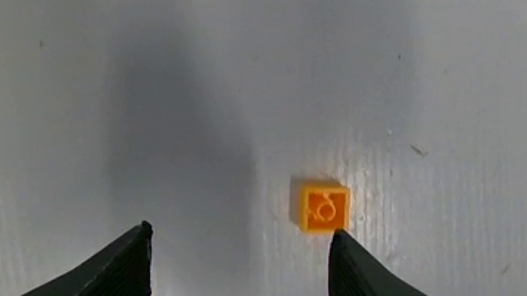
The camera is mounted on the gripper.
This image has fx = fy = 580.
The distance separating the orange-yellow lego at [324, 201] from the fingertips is 5.7 cm.
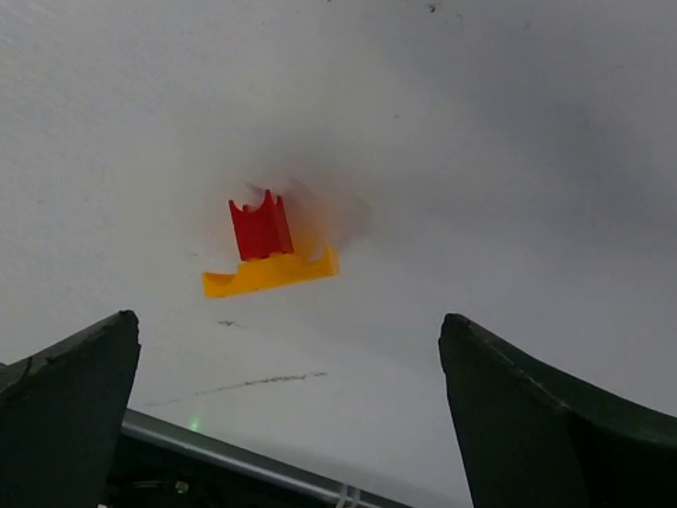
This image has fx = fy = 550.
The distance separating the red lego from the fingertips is 5.5 cm.
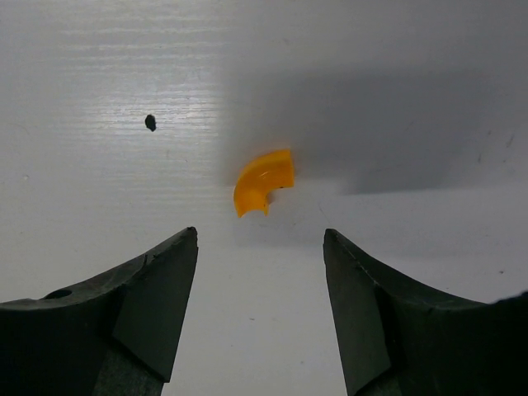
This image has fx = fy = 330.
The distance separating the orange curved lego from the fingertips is 3.1 cm.
